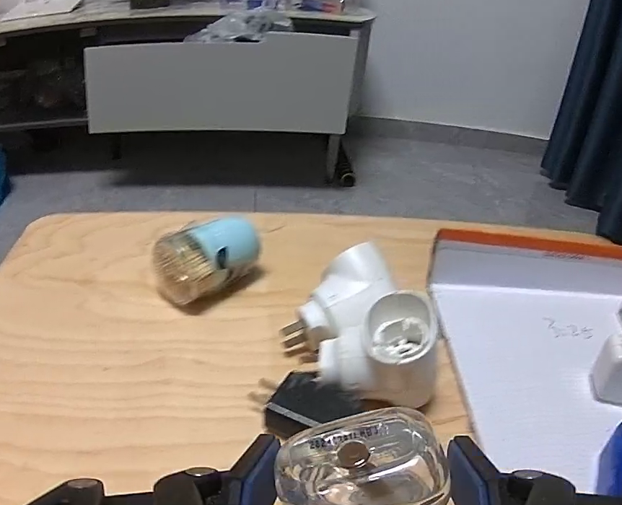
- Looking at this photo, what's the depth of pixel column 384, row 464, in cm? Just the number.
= 12
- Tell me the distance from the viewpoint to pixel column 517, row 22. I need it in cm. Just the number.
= 153
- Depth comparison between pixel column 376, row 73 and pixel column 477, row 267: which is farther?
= pixel column 376, row 73
